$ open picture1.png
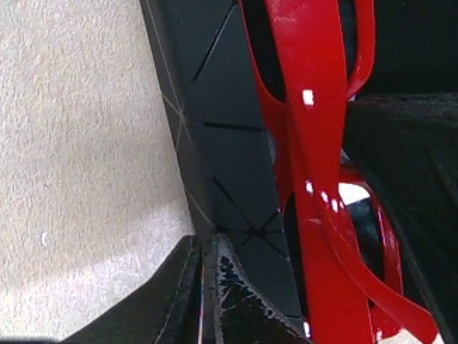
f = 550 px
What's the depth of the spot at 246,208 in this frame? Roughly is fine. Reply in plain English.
Maybe 15 cm.
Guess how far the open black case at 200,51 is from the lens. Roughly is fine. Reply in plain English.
Approximately 13 cm.
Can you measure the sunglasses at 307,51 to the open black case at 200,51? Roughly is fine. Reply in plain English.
I get 3 cm.
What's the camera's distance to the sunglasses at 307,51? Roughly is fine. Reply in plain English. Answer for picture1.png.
14 cm from the camera.
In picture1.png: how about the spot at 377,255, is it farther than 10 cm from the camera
yes
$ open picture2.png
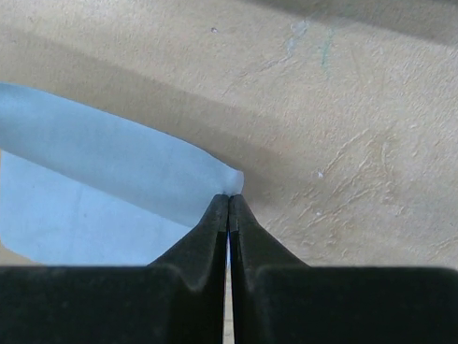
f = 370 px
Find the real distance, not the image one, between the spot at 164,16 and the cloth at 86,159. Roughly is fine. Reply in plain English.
Around 7 cm.
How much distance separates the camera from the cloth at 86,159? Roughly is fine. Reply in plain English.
It's roughly 17 cm from the lens.
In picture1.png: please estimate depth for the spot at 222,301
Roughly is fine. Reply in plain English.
10 cm.
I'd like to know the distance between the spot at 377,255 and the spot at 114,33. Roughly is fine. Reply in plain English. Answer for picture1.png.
Straight line: 10 cm.
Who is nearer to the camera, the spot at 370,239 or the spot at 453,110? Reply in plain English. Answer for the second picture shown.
Should be the spot at 453,110.
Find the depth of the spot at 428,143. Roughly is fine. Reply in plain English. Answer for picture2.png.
Close to 16 cm.
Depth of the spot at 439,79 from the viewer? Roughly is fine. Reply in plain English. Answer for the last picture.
It's about 15 cm away.
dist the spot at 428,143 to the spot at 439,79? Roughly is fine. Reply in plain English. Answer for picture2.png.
Just about 3 cm.
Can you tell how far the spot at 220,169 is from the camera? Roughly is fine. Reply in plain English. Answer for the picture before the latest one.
The spot at 220,169 sits about 14 cm away.
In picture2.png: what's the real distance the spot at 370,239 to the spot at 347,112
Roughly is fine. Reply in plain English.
Somewhere around 6 cm.
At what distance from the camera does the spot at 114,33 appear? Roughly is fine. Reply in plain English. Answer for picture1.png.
Somewhere near 15 cm.
